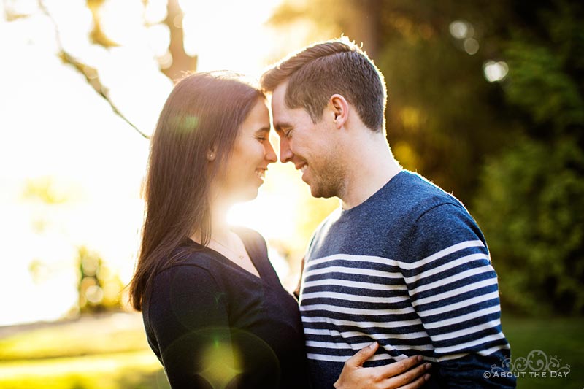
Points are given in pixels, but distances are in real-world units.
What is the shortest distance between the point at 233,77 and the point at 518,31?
34.5 ft

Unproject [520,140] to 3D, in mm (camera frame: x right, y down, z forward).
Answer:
(4844, -1147, 11570)

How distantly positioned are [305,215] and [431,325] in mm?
10758

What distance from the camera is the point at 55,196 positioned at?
16.5 meters

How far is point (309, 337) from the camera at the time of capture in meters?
2.56

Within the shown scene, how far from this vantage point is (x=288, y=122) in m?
2.71

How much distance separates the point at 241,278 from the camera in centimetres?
241

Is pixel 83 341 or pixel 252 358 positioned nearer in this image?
pixel 252 358

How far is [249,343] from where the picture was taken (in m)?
2.33

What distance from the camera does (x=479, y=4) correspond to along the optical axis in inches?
478

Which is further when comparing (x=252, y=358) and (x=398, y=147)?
(x=398, y=147)

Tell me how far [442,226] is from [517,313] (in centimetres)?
1187

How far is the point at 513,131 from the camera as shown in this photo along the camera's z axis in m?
12.3

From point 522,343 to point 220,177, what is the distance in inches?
225

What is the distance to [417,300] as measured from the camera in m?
2.10

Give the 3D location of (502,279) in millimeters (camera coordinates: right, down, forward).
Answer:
(4517, 1816, 11688)

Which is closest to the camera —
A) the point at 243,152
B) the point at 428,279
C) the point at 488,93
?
the point at 428,279

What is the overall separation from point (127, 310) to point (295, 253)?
12.6 metres

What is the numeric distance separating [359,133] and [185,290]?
109 cm

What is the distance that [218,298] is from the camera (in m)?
2.23

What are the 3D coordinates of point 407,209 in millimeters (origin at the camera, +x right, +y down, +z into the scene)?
(472, 59, 2221)

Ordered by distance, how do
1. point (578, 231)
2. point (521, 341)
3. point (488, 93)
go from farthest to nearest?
point (488, 93)
point (578, 231)
point (521, 341)

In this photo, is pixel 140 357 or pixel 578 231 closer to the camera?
pixel 140 357
